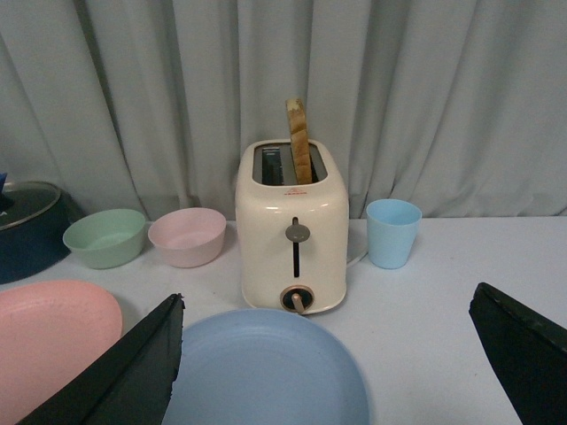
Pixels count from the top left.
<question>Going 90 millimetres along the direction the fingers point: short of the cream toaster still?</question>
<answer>Yes.</answer>
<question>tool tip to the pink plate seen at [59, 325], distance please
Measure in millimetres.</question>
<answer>445 millimetres.</answer>
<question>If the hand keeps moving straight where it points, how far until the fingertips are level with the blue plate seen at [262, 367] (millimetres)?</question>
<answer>166 millimetres.</answer>
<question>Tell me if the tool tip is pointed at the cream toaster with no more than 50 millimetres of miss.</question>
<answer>No.</answer>
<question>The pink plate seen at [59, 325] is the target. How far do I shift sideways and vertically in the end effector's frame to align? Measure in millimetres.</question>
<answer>Left 283 millimetres, down 259 millimetres.</answer>
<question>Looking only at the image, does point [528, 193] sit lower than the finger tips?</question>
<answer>No.</answer>
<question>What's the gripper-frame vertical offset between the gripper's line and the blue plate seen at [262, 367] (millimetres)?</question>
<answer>Down 253 millimetres.</answer>
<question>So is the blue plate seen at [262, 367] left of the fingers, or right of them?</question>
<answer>Left.</answer>
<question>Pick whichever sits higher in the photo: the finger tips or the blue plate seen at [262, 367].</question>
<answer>The finger tips.</answer>
